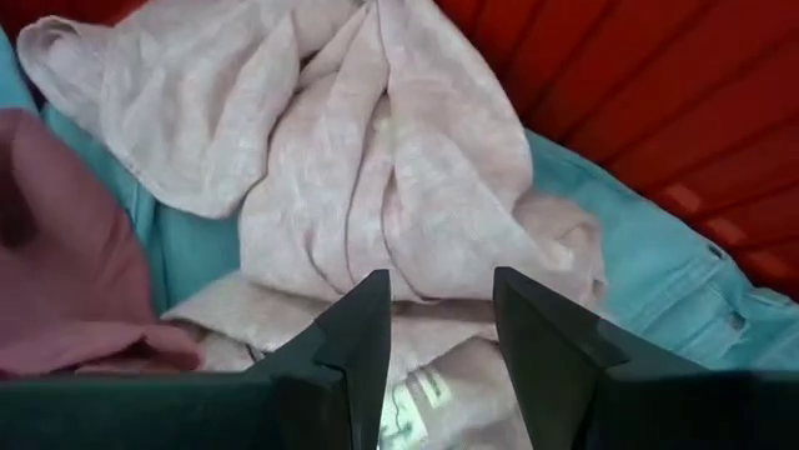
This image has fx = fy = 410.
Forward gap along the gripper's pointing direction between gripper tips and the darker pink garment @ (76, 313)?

6.1 cm.

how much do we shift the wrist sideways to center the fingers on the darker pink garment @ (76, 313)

Left 15.8 cm.

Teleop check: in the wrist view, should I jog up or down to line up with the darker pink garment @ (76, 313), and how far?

Down 4.6 cm.

